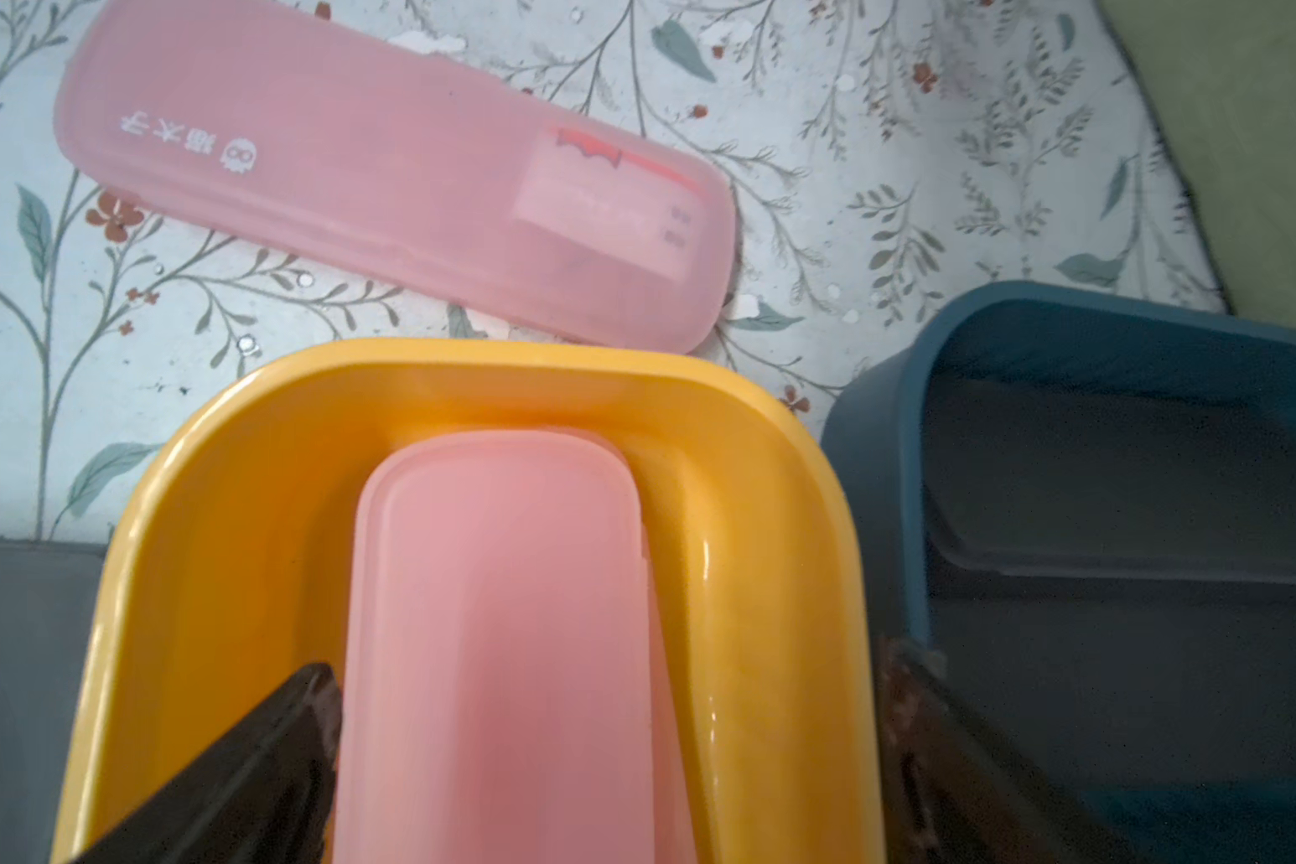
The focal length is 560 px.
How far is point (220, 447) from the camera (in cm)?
12.2
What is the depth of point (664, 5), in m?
0.245
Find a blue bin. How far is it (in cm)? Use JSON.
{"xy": [1073, 341], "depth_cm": 19.1}
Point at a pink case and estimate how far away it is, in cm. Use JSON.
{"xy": [346, 149], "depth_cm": 18.6}
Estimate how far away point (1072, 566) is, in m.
0.170
